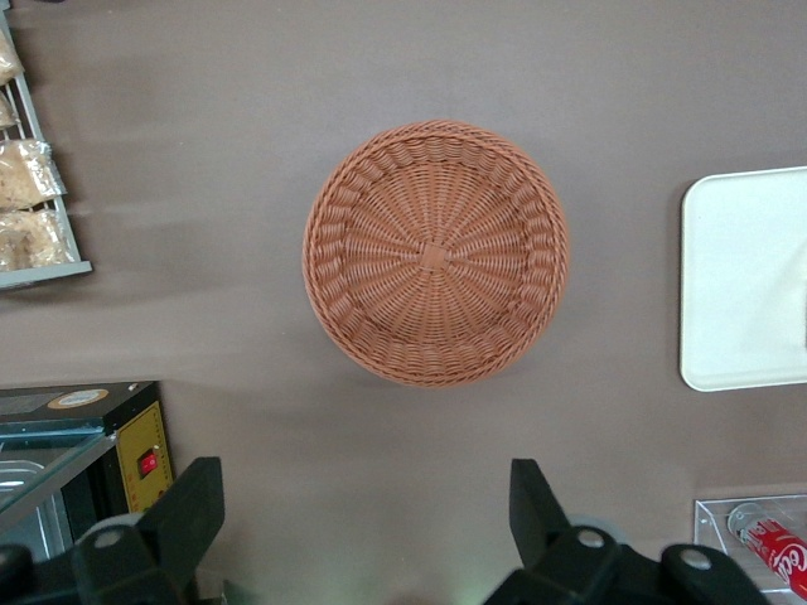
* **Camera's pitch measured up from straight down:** 11 degrees
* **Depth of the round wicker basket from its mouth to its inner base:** 2 inches
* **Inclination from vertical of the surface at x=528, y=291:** 38 degrees
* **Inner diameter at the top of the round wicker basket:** 11 inches
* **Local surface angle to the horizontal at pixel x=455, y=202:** 1 degree
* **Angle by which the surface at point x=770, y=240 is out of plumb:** 90 degrees
